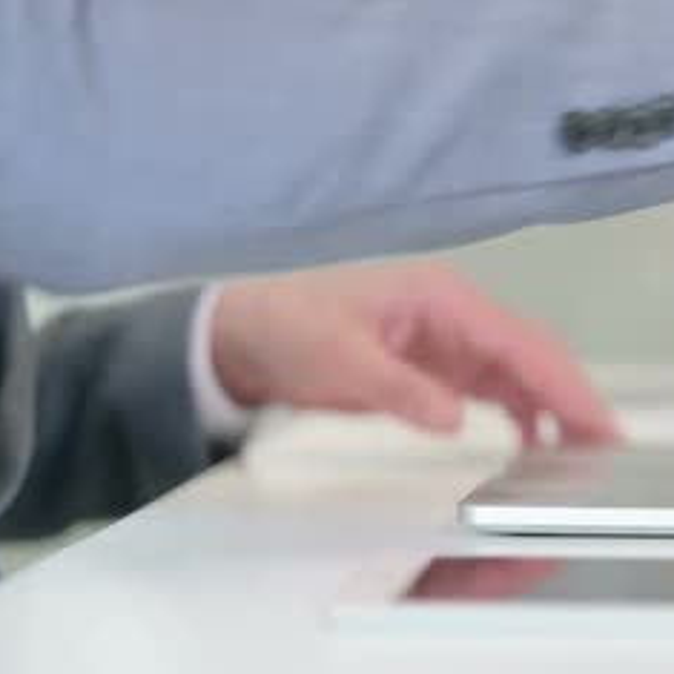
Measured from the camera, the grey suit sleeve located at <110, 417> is 1.6 m away.
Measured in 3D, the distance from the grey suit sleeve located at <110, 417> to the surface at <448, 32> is 0.5 m.
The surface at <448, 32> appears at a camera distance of 1.2 m.
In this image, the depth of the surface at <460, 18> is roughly 1.2 m.
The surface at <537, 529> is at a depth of 1.3 m.
